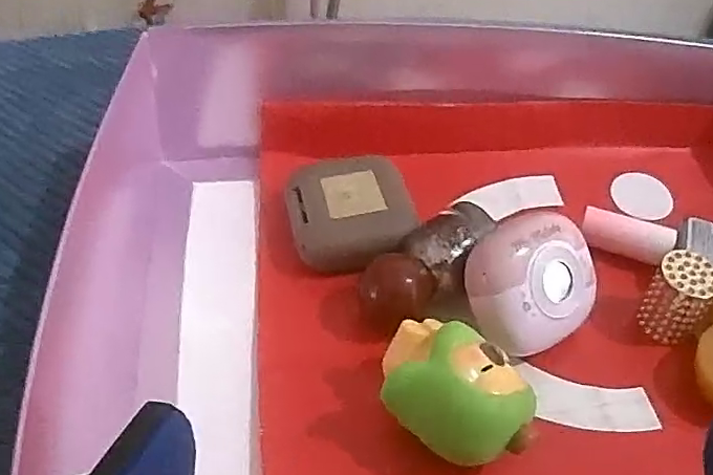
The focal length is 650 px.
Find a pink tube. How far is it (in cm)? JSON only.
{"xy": [625, 233], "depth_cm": 26.6}
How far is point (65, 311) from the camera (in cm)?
14.1
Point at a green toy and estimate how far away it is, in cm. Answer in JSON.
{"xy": [457, 395], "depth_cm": 17.3}
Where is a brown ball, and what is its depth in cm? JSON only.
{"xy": [396, 285], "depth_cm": 21.9}
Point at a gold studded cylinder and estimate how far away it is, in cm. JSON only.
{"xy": [683, 301], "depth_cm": 22.8}
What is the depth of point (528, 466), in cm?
19.4
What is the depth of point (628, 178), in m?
0.310
